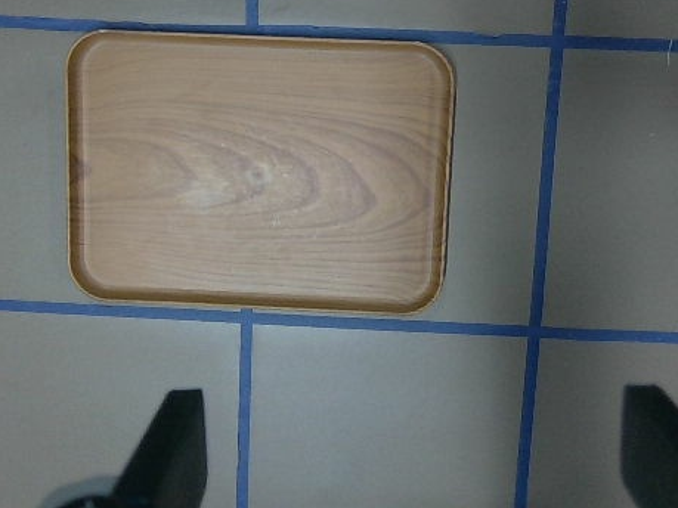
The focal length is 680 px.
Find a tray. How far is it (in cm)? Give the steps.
Position in the image: (251, 170)
Edges: (70, 164), (448, 179)
Apparent size = √((448 - 70)² + (179 - 164)²) = 378 px
Actual size ≈ 31.0 cm
Depth = focal length · actual size / apparent size = 680 · 31.0 / 378 = 55.8 cm
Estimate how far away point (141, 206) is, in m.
0.56
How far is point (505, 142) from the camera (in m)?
0.55
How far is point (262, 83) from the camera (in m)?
0.55
